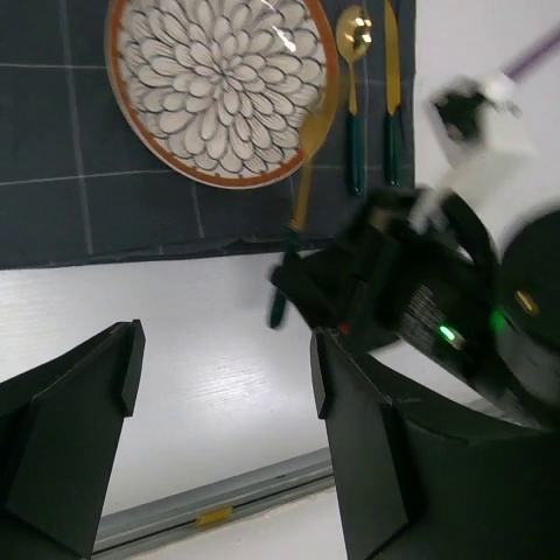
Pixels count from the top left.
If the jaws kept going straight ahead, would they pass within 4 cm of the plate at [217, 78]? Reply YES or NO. NO
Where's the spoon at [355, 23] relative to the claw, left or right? right
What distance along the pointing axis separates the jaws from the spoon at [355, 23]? 41.0 cm
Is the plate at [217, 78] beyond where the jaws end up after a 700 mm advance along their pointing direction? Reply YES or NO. NO
